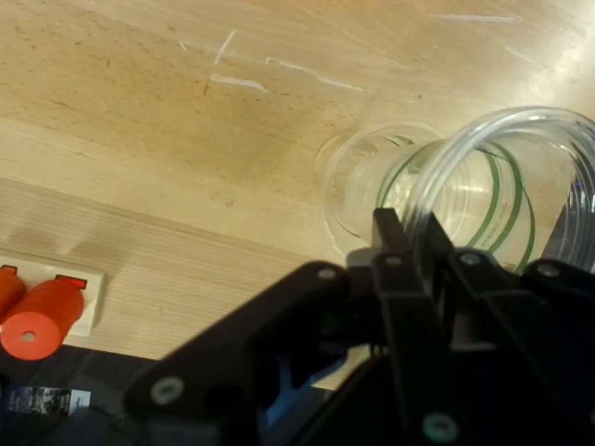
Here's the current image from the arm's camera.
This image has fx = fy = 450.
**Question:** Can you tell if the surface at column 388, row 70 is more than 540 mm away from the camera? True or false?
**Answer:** False

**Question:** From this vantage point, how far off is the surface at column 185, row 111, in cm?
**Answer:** 34.5 cm

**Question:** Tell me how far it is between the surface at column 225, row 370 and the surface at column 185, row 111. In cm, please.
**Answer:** 28.7 cm

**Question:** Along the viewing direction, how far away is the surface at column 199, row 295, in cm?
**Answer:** 38.8 cm

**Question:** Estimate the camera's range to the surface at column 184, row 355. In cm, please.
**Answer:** 9.4 cm

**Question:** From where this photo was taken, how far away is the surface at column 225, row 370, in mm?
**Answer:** 89 mm

